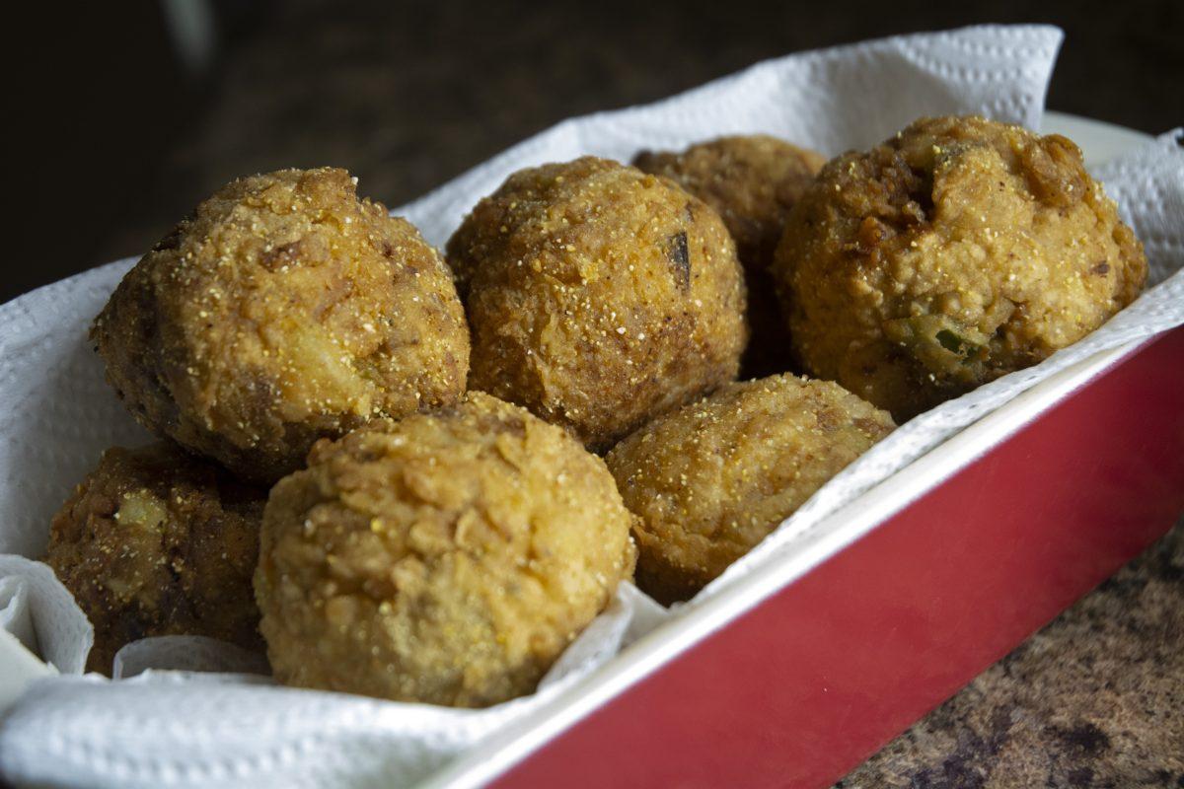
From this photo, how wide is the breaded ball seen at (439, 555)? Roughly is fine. Close to 5 cm.
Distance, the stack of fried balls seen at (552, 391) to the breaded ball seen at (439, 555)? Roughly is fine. My estimate is 5 cm.
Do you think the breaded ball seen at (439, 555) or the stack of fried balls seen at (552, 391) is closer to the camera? The breaded ball is the nearer one.
